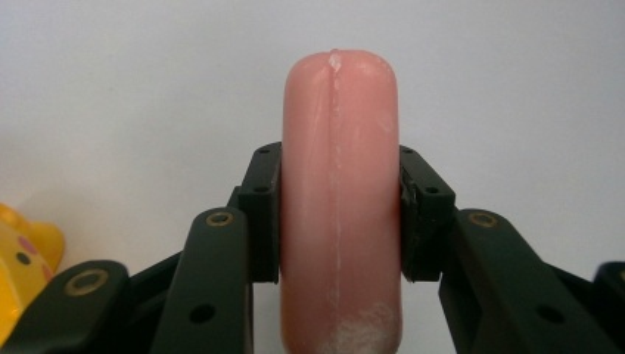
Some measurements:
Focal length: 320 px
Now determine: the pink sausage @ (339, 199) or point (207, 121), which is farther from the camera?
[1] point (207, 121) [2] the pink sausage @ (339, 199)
1
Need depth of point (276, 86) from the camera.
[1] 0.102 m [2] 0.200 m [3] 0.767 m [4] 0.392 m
2
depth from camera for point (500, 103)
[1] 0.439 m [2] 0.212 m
2
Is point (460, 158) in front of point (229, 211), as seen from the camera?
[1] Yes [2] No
2
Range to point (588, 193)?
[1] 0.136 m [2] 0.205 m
2
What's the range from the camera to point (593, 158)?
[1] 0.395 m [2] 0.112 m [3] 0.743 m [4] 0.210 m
4
